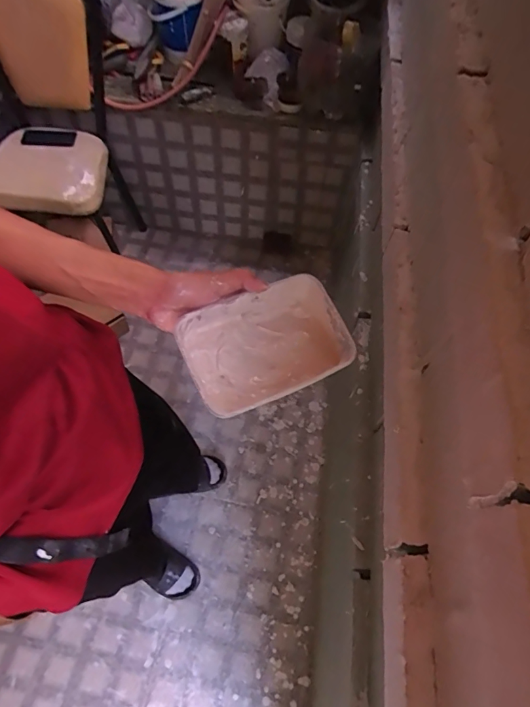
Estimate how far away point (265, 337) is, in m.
0.43
